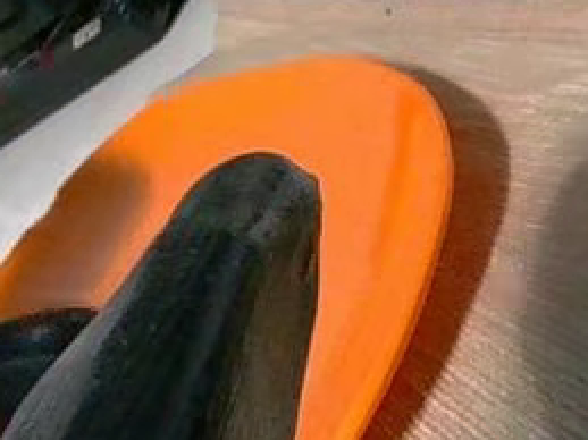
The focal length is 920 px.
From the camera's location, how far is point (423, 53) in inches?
9.59

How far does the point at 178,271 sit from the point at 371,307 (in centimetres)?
8.8

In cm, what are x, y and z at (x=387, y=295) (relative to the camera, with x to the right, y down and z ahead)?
(1.6, 1.3, 15.9)

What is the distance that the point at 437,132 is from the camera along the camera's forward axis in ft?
0.61

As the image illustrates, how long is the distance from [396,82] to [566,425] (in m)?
0.11

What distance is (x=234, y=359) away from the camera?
69 mm

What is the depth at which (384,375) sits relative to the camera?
5.70 inches

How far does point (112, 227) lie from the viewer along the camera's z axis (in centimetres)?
30.6

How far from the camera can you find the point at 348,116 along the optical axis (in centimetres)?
22.4

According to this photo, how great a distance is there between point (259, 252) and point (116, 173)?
26.3 centimetres

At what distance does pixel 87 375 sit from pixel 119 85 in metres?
0.46

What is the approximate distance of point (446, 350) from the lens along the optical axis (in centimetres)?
14.7

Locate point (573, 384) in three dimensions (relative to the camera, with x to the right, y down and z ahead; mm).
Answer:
(39, 23, 124)

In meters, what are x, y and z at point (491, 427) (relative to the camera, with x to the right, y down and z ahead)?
(0.028, 0.029, 0.129)

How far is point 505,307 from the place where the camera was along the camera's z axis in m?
0.15

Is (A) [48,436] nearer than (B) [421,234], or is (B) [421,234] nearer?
(A) [48,436]

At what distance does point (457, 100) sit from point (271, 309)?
0.461 ft

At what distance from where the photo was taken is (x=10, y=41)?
530 millimetres
